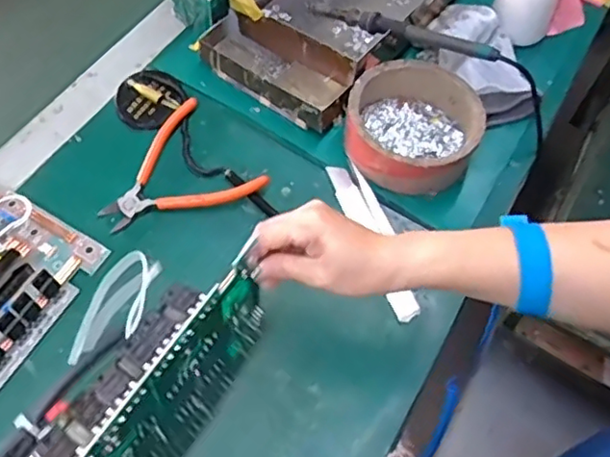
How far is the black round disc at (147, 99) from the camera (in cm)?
63.2
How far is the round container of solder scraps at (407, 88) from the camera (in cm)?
58.9
